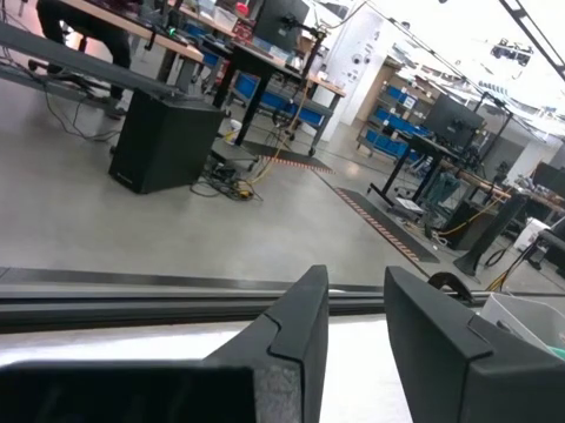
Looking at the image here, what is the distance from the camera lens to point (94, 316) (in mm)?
303

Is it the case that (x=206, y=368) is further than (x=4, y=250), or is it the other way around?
(x=4, y=250)

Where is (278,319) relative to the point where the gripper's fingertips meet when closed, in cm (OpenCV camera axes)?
(-2.3, 0.0, -3.5)

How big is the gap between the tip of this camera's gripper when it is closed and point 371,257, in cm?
305.0

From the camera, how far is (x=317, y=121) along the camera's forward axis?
5249mm

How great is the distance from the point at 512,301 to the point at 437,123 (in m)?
4.213

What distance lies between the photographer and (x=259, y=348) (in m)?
0.062

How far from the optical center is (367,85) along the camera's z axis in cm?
581.2

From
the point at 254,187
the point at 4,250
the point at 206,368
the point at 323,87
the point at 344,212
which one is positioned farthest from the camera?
the point at 323,87

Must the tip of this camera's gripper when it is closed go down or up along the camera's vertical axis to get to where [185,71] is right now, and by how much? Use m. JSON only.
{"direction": "up", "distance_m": 0.985}

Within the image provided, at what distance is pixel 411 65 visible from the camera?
5732mm

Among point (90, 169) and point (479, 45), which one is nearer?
point (90, 169)

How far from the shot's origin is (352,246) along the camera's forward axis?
3129 mm

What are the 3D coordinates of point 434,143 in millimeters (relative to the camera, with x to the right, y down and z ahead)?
(1798, -798, 4330)

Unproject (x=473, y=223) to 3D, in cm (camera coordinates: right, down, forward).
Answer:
(218.8, 14.0, 414.4)

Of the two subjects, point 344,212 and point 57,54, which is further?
point 344,212

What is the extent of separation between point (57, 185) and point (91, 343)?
2.110 metres

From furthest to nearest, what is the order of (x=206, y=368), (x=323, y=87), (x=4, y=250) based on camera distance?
(x=323, y=87) > (x=4, y=250) > (x=206, y=368)

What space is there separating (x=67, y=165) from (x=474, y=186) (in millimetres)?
3974

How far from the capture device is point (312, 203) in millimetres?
3657

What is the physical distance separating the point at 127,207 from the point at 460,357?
2321 millimetres

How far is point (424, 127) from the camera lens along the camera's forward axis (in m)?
4.373

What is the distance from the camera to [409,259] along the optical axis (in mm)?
3395

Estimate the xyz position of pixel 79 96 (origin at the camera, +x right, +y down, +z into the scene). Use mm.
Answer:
(-1316, -751, 2642)

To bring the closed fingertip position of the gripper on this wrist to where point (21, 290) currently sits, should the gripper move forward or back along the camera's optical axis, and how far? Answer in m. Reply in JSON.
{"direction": "forward", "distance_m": 0.191}

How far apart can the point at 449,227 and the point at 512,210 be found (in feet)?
2.556

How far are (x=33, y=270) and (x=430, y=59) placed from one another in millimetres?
5745
